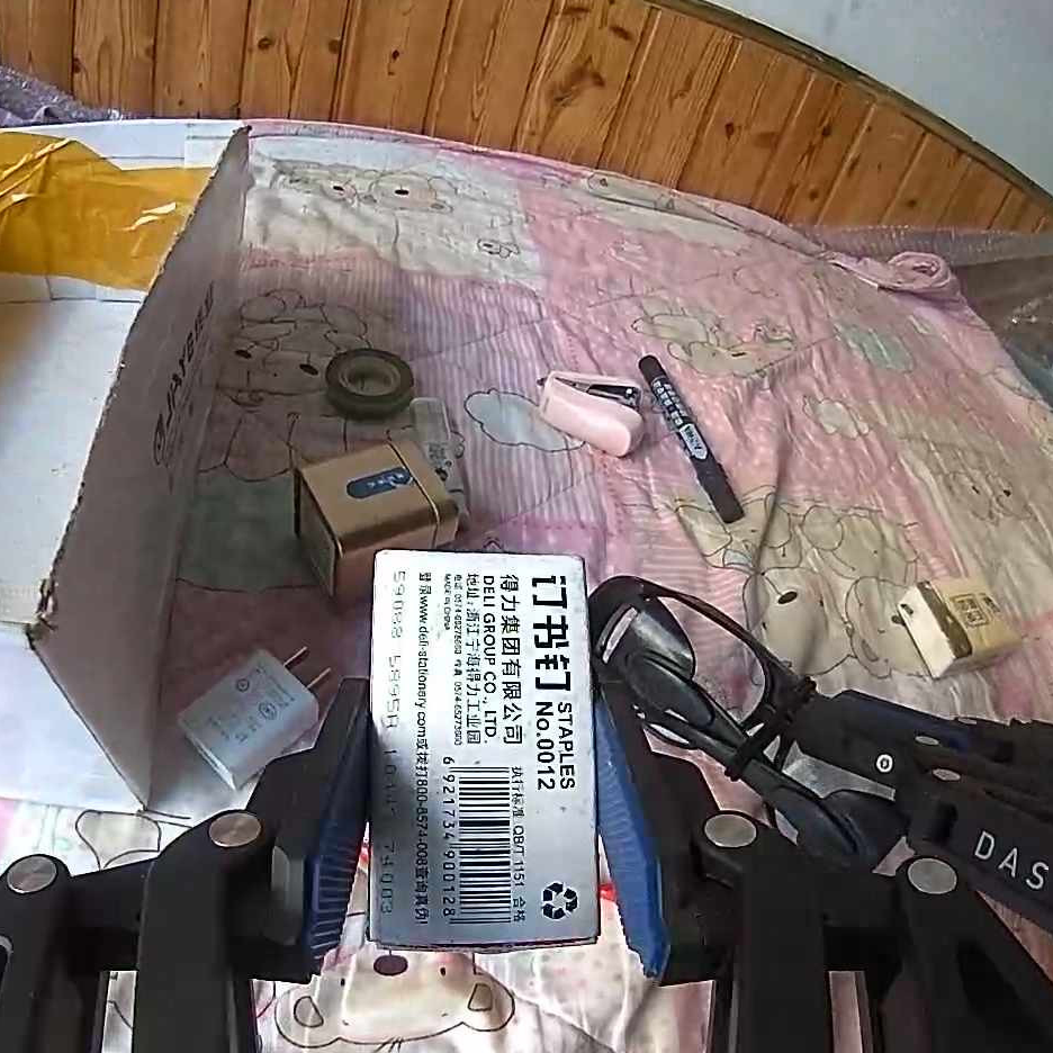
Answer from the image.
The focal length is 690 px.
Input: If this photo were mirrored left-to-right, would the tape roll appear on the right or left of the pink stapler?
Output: right
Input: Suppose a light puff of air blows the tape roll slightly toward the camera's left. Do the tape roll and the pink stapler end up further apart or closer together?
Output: further apart
